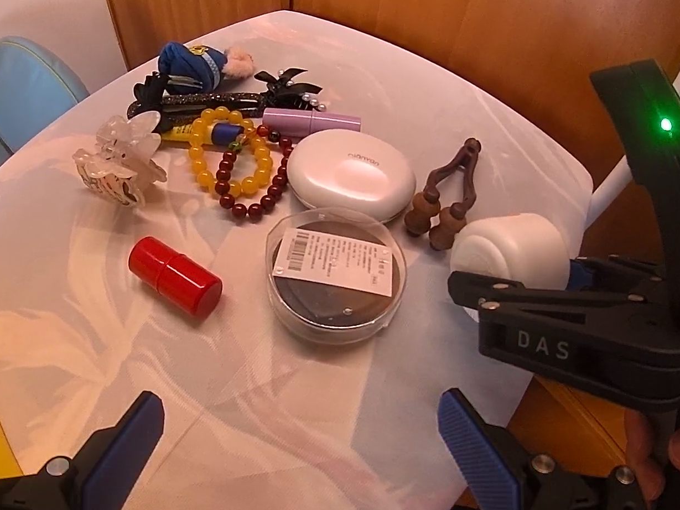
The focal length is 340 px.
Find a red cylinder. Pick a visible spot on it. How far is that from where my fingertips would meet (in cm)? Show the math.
Where the fingertips would meet: pixel (299, 388), depth ≈ 13.1 cm
Red cylinder: pixel (181, 280), depth ≈ 16.8 cm
Forward = object depth - fingertip depth = 16.8 - 13.1 = 3.7 cm
Right of the fingertips ≈ -6.1 cm
Down from the fingertips ≈ -4.5 cm
Total distance = sqrt(forward^2 + right^2 + down^2) = sqrt(3.7^2 + (-6.1)^2 + (-4.5)^2) = 8.4 cm
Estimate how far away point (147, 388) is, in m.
0.167
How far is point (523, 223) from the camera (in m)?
0.144
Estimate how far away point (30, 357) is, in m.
0.169
